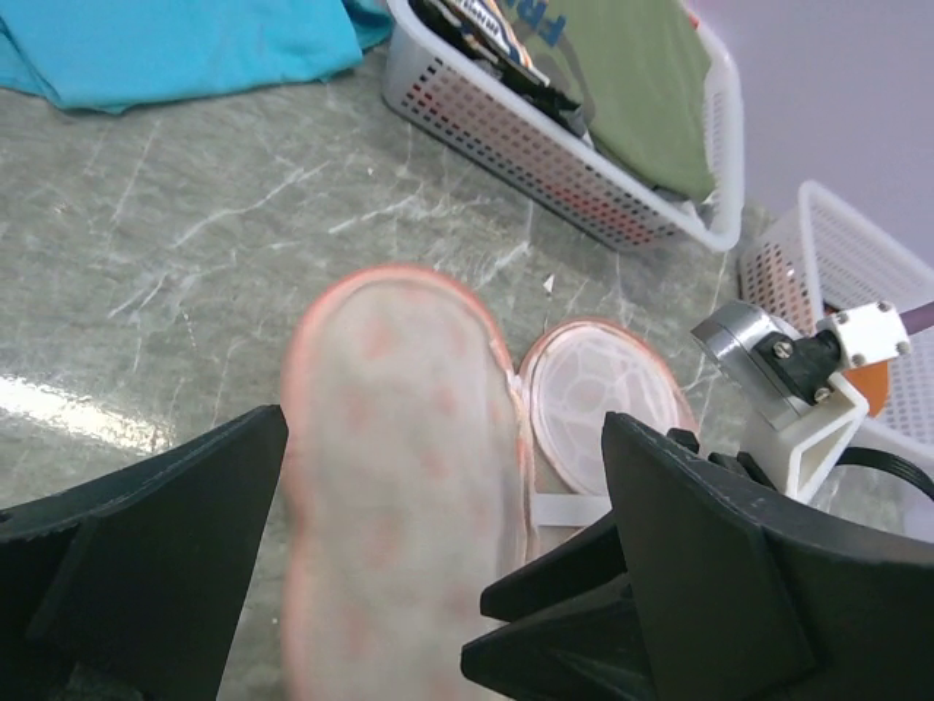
How deep is the clothes basket at [432, 83] relative to the fingertips, in the gripper's pointing direction?
0.322 m.
How far should the hand move laterally to line up with the clothes basket at [432, 83]?
0.021 m left.
